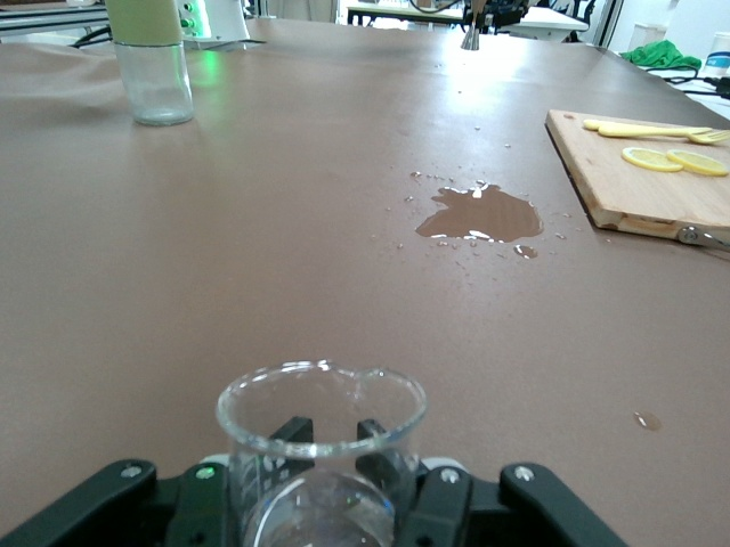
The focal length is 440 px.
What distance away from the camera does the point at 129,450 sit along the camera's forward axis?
0.563 ft

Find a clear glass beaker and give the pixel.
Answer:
[321,447]

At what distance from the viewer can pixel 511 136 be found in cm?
55.2

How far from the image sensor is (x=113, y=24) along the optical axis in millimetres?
454

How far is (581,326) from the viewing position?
0.25 m

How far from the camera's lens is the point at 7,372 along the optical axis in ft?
0.66

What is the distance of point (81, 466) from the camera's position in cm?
16.5

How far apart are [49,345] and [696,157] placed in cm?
57.6

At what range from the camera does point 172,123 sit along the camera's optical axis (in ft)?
1.69

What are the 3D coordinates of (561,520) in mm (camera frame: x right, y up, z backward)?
(39, -49, -88)

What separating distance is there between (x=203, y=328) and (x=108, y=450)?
2.92 inches

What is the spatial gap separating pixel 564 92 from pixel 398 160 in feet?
1.70

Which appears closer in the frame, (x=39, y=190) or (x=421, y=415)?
(x=421, y=415)

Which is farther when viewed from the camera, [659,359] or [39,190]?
[39,190]

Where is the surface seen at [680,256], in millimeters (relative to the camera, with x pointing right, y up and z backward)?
(234, 14, -327)

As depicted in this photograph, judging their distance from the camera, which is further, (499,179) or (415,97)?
(415,97)

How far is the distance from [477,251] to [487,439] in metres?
0.16

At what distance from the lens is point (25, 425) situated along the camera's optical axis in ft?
0.58
